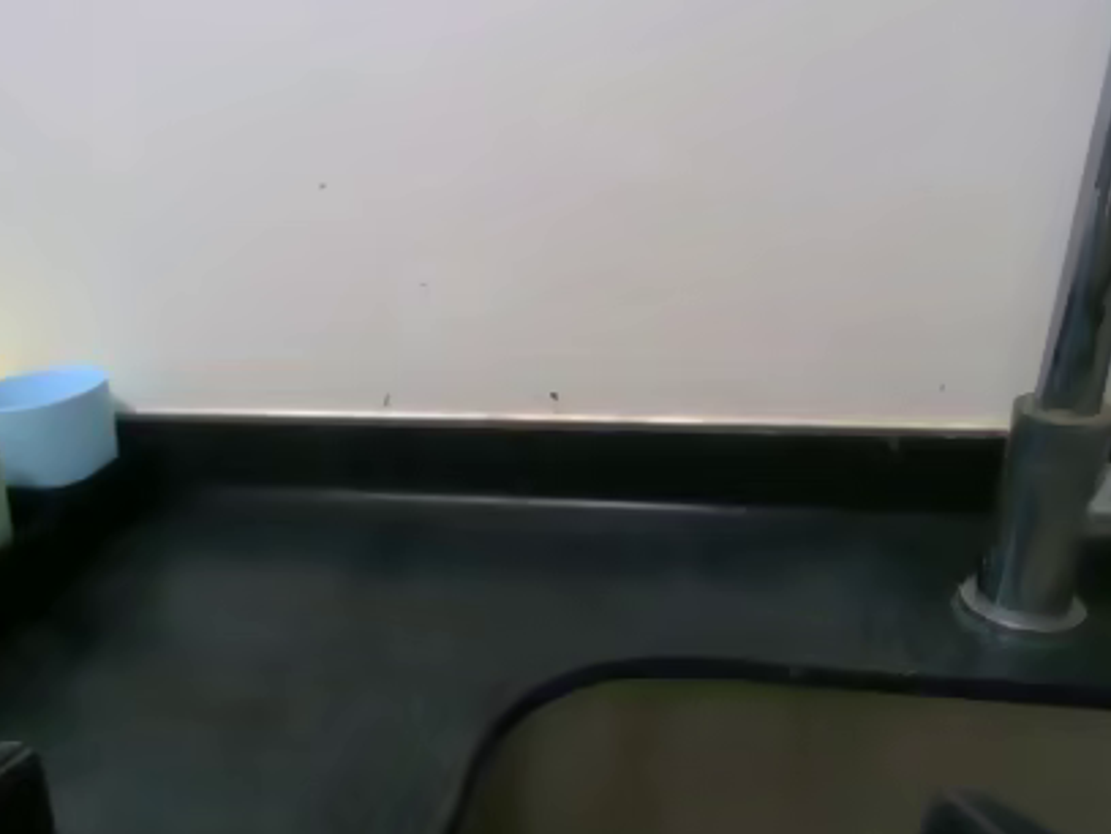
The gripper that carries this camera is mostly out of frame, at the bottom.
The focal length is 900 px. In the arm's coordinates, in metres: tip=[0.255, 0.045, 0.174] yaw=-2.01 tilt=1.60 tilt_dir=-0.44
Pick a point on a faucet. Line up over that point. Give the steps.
Faucet: pixel (1068, 494)
Going straight down, the gripper lands: below the picture
Gap right in the picture ≈ 0.219 m
Gap up in the picture ≈ 0.250 m
Picture right, in the arm's axes = (cos(yaw), sin(yaw)) = (cos(-2.01), sin(-2.01)) = (-0.425, -0.905)
Picture up, in the arm's axes = (-sin(yaw), cos(yaw)) = (0.905, -0.425)
Move = gap right × picture right + gap up × picture up = 0.219 × (-0.425, -0.905) + 0.250 × (0.905, -0.425) = (0.133, -0.304) m
Target = tip + move = (0.255, 0.045) + (0.133, -0.304) = (0.388, -0.259) m
Length of the move = √(0.133² + (-0.304)²) = 0.332 m
Lined up to begin with (within 0.02 m)? 0.332 ≥ 0.02, so no
